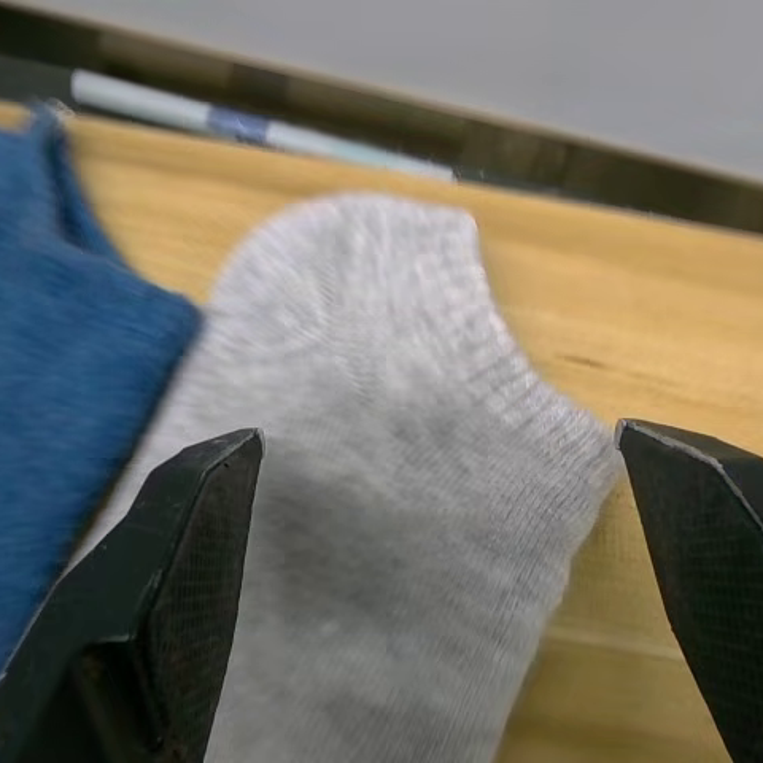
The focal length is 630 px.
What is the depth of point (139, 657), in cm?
5.8
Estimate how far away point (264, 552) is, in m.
0.10
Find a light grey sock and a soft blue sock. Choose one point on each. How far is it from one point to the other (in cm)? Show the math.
Light grey sock: at (434, 485), depth ≈ 10.6 cm
Soft blue sock: at (27, 350), depth ≈ 11.5 cm
Offset across the image ≈ 7.9 cm
Depth offset = 11.5 − 10.6 = 0.9 cm
Distance = √(offset across the image² + depth offset²) = √(7.9² + 0.9²) = 8.0 cm
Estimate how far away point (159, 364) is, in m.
0.12
